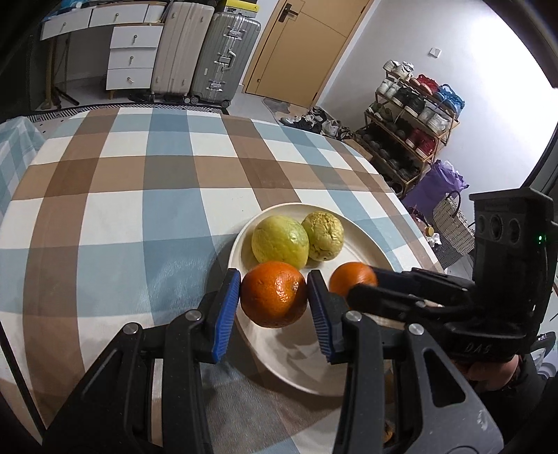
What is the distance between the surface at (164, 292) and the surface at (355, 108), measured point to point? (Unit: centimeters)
252.7
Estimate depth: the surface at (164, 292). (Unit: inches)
6.0
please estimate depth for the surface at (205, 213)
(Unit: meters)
0.223
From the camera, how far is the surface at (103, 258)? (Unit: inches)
5.6
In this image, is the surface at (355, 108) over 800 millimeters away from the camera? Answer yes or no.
Yes.
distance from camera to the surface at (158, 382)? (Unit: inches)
4.1
